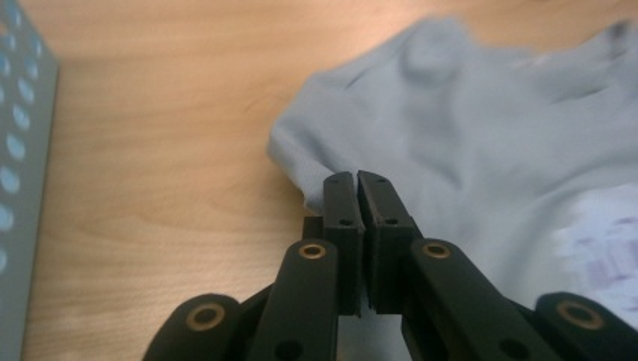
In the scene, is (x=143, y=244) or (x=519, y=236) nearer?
(x=143, y=244)

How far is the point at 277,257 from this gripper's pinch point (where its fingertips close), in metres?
0.05

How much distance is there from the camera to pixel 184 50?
0.19 metres

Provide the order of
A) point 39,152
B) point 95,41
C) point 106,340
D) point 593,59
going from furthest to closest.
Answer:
point 593,59
point 95,41
point 39,152
point 106,340

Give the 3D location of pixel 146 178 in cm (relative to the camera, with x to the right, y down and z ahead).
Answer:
(-8.0, -0.1, 15.1)

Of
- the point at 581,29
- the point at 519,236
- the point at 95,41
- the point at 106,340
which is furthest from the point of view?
the point at 581,29

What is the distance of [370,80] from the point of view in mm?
198

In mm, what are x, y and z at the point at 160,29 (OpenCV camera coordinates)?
(-97, -93, 199)

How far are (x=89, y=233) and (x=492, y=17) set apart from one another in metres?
0.29

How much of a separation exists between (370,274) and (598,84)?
0.23m

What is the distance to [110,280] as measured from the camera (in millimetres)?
128

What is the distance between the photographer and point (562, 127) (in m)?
0.20

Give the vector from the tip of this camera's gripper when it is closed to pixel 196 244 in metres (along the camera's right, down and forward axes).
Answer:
(-0.062, 0.020, 0.025)

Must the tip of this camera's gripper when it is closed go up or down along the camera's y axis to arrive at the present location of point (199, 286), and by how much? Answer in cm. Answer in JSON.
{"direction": "down", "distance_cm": 3.5}

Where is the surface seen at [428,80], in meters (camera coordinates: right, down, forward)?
(0.069, -0.064, 0.207)

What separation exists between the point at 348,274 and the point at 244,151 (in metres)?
0.10

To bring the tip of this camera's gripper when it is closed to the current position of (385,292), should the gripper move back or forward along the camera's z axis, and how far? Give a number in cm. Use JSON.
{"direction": "back", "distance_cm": 3.4}

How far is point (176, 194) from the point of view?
5.85 inches

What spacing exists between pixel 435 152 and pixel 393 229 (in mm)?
120

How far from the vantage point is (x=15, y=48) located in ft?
0.45

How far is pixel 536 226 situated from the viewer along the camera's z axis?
0.17m

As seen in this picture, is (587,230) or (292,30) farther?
(292,30)

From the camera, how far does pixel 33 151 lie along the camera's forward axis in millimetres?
137

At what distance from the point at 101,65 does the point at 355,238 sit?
0.18m

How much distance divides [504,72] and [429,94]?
55 millimetres

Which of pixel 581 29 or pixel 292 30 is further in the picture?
pixel 581 29

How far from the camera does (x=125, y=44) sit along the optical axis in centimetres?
19.0
